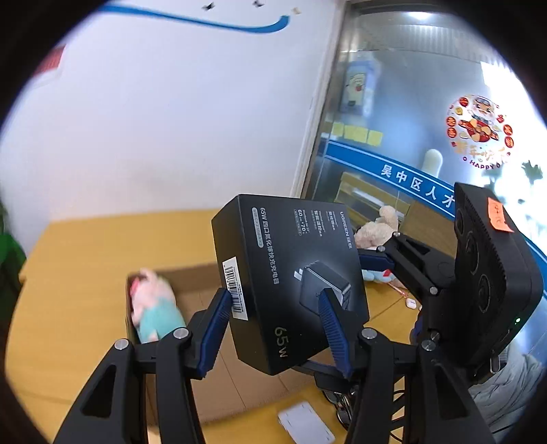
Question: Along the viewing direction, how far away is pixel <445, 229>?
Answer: 60.3 centimeters.

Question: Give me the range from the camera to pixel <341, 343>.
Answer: Somewhere near 7.5 centimeters.

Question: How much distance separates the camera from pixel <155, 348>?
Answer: About 6.6 centimeters.

